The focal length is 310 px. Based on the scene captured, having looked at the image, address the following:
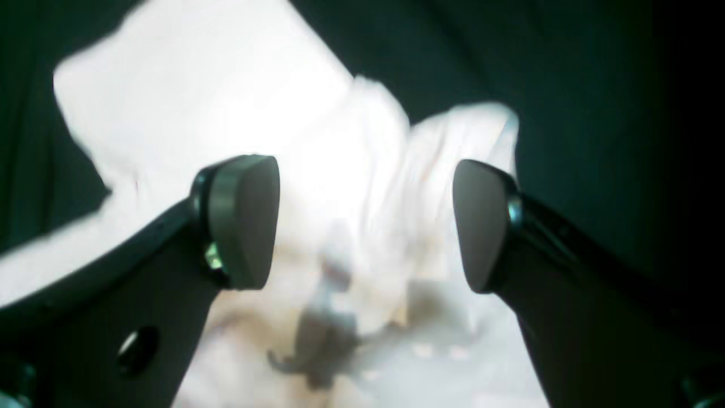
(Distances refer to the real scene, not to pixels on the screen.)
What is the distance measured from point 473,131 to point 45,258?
0.331 metres

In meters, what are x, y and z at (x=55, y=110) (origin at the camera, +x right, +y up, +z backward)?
(-0.238, 0.073, -0.237)

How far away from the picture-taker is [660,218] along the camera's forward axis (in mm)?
216

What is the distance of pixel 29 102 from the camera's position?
0.782 feet

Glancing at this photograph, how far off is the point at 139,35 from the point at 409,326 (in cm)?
30.1

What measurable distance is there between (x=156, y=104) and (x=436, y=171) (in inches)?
8.54

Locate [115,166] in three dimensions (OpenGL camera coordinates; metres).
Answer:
(-0.187, 0.028, -0.233)

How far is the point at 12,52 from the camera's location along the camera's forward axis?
24.2cm

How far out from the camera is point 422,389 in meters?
0.213

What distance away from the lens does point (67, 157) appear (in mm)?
234

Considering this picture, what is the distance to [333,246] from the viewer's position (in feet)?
0.730

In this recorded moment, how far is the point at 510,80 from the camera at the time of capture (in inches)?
8.90

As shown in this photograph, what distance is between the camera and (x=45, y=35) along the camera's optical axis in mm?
242

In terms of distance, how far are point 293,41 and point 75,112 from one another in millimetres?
178

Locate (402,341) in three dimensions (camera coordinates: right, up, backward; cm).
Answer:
(2.7, -9.5, -21.5)

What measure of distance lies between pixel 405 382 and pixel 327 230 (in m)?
0.118

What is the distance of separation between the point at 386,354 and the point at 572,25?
0.900 ft

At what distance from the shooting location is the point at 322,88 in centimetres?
23.2
